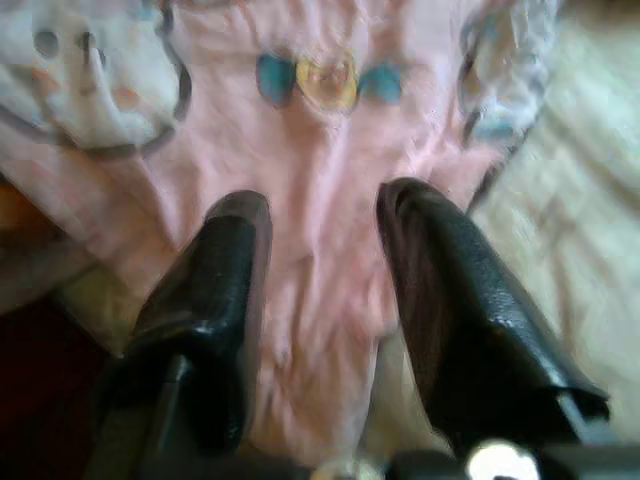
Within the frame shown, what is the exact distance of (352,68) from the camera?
0.352m

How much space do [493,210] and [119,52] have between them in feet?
1.031

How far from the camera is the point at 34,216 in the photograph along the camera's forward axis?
283 millimetres

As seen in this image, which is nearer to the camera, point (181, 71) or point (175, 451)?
point (175, 451)

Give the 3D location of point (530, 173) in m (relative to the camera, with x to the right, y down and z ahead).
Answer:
(0.176, -0.051, 0.322)

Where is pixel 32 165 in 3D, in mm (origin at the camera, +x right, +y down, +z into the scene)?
(-196, -49, 276)

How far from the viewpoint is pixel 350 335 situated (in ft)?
0.830

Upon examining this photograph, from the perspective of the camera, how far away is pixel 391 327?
0.822ft

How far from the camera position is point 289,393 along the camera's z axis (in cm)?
25.4

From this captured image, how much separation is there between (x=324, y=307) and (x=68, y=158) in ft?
0.682

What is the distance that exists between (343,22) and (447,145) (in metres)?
0.166

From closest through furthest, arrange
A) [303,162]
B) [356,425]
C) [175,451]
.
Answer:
[175,451], [356,425], [303,162]

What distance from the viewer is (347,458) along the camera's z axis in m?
0.239

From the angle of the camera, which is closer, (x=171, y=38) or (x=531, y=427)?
(x=531, y=427)

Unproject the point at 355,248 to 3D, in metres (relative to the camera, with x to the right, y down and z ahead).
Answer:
(0.028, 0.009, 0.280)

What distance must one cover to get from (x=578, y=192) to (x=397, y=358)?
0.202 metres

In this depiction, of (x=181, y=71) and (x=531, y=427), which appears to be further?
(x=181, y=71)

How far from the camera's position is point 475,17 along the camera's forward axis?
380 millimetres

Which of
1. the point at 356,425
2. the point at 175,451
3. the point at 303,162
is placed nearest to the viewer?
the point at 175,451

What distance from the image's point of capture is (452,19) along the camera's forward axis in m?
0.374

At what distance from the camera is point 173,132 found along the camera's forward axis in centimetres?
30.5

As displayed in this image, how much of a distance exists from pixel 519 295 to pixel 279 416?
0.224 m

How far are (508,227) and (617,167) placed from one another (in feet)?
0.371
